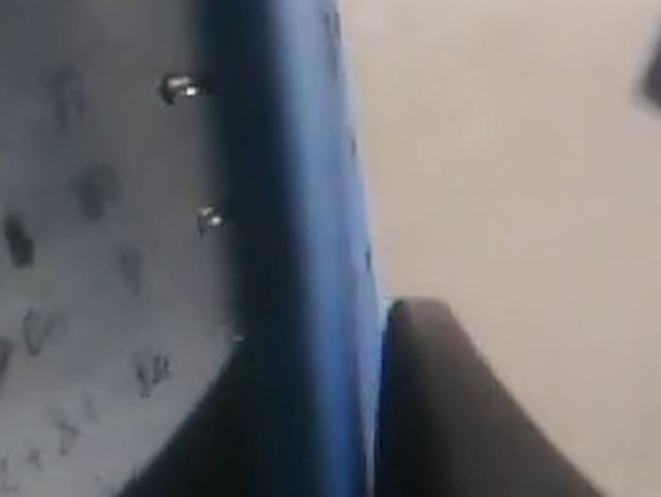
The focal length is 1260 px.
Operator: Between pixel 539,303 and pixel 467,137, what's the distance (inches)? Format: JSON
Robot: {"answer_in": 2.2}
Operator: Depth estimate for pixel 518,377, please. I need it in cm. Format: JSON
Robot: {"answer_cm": 29.5}
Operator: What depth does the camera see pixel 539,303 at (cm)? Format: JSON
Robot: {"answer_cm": 29.9}
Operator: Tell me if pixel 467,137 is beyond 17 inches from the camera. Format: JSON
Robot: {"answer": false}
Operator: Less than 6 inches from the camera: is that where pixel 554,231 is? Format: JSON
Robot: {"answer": false}
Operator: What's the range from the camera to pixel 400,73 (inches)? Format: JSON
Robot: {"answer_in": 9.5}
